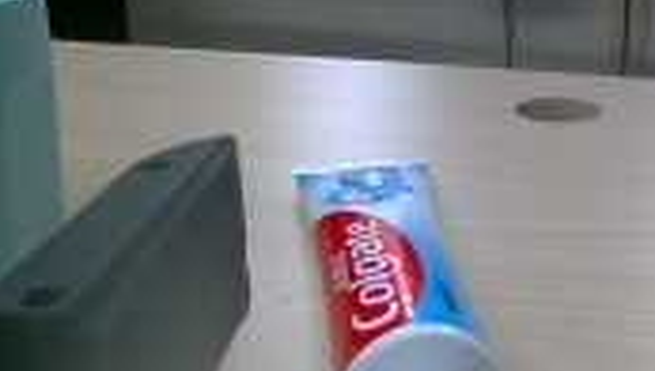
Q: If you stretched a string from pixel (92, 240) straight to the tube at pixel (384, 293), how long would it be?
A: 5.3 inches
Q: i need the depth for the tube at pixel (384, 293)
A: 8.1 inches
Q: depth from camera for pixel (92, 240)
A: 3.1 inches
Q: What distance is pixel (505, 88) from the camera at?
A: 19.6 inches
Q: What distance is pixel (176, 191) from the camera at?
A: 3.5 inches
